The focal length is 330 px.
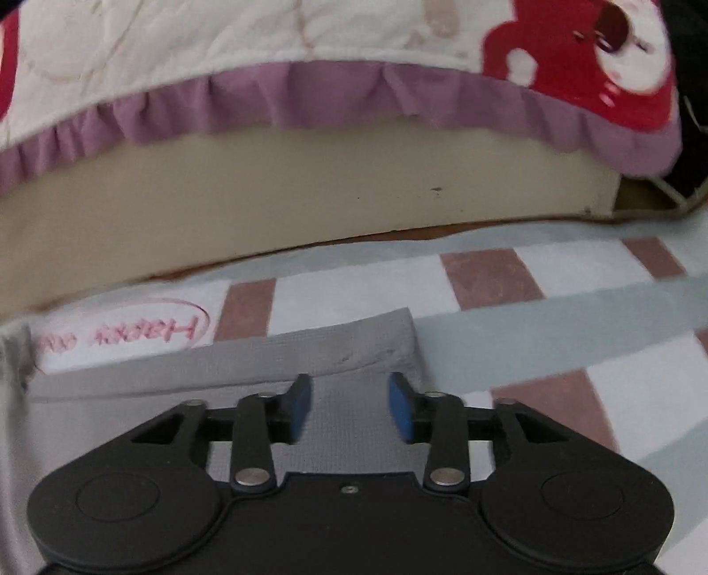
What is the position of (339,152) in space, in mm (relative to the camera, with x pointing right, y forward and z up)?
(-7, 234, 121)

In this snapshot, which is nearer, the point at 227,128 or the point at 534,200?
the point at 227,128

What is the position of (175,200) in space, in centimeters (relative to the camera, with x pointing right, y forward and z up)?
(-15.3, 25.1, 9.7)

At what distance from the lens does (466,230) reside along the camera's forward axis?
27.8 centimetres

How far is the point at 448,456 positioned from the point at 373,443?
0.302 feet

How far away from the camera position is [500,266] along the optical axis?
9.50 inches

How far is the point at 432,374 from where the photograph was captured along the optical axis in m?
0.188

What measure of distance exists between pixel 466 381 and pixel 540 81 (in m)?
0.232

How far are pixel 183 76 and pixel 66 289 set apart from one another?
32.7cm

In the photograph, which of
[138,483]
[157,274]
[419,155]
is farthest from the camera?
[157,274]

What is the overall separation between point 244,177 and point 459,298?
191mm

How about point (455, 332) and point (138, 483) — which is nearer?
point (138, 483)

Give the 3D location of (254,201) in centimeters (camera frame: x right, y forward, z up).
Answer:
(-8.0, 26.0, 9.2)

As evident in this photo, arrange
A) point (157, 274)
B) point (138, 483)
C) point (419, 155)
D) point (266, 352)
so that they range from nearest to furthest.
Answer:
point (138, 483) < point (266, 352) < point (419, 155) < point (157, 274)

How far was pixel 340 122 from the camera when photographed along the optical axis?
195mm

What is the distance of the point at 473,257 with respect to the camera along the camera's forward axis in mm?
253

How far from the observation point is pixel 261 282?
27.0cm

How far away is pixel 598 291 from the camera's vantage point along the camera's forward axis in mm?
208

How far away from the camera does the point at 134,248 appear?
0.284 m

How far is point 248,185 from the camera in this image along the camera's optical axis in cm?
24.9

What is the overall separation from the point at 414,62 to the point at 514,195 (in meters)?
0.156

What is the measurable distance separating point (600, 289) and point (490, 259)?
98 millimetres

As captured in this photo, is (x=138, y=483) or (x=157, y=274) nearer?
(x=138, y=483)
